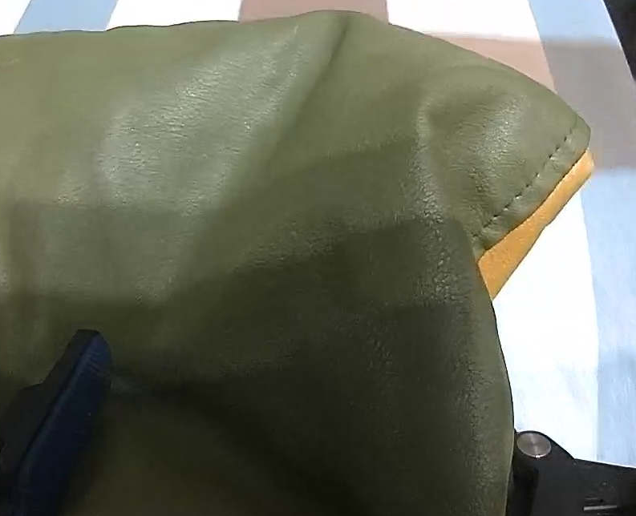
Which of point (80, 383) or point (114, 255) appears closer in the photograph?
point (80, 383)

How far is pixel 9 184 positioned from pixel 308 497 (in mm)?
122

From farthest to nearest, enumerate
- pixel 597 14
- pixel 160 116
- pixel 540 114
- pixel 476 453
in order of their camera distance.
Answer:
pixel 597 14, pixel 160 116, pixel 540 114, pixel 476 453

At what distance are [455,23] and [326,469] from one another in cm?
16.3

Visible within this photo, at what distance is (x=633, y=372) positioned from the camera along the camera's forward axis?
12.3 cm

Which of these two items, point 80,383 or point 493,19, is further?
point 493,19

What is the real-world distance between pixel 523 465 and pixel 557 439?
0.057 meters

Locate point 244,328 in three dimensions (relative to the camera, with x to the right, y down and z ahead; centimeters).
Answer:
(-1.6, 1.5, 10.6)

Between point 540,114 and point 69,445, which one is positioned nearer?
point 69,445

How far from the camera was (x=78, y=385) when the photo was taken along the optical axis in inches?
3.50

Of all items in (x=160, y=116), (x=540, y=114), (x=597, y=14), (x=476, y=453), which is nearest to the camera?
(x=476, y=453)

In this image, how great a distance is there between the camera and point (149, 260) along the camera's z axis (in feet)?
0.400

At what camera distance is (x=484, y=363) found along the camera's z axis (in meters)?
0.081

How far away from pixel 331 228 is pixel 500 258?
0.132ft

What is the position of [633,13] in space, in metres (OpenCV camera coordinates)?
(0.342, -0.241, 0.397)

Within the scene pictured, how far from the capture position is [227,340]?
107mm

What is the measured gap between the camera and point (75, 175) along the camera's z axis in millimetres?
128

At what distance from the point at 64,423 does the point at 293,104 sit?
100 mm

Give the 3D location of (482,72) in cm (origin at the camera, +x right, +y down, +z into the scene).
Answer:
(4.2, -4.5, 11.3)

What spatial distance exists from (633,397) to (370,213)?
99mm

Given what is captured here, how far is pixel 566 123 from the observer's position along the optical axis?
108mm

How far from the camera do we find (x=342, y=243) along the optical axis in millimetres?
101

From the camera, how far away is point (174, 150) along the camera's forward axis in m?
0.130
